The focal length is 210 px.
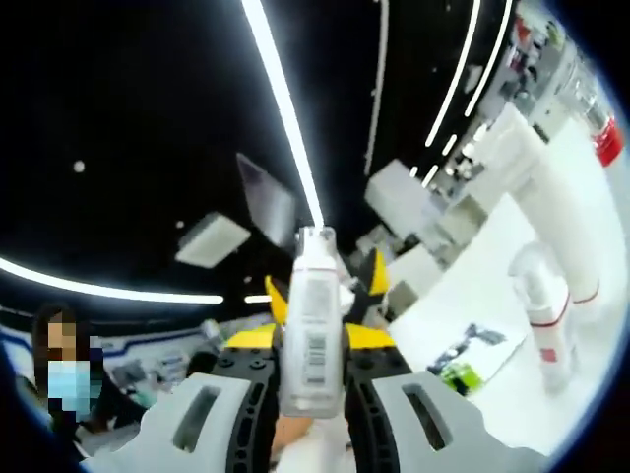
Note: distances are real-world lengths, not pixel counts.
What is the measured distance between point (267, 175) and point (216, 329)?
17.100 feet

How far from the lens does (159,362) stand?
3260mm

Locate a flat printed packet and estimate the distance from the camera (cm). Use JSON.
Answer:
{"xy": [469, 355], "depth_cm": 17.5}

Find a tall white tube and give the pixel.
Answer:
(546, 197)

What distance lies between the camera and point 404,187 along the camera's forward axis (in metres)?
4.144

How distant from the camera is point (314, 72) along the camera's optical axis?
1878 mm

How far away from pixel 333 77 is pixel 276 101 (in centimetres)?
99.0

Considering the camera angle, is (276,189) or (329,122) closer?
(276,189)

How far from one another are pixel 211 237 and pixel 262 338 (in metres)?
3.013

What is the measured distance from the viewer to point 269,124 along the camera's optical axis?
218.0 centimetres

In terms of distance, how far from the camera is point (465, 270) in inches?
17.43

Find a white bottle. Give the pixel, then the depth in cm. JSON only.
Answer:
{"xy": [313, 324], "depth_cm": 9.8}

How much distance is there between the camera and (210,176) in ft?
7.284

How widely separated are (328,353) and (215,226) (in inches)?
112.33

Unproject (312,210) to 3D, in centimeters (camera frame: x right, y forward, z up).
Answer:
(0.2, 401.2, 49.9)

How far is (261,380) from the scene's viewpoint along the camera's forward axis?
6.2 cm

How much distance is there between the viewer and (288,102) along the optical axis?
176.2 cm

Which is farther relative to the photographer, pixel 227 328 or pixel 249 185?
pixel 227 328

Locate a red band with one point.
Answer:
[547, 324]

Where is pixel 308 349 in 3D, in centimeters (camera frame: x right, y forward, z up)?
(-0.2, 9.1, -5.5)

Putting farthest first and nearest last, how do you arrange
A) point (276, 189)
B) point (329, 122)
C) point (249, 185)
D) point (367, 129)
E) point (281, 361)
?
point (367, 129), point (329, 122), point (249, 185), point (276, 189), point (281, 361)
